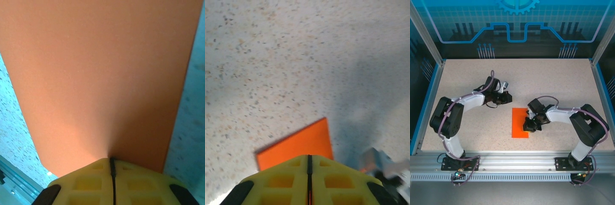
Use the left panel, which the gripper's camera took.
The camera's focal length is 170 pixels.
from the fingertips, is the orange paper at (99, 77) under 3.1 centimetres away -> No.
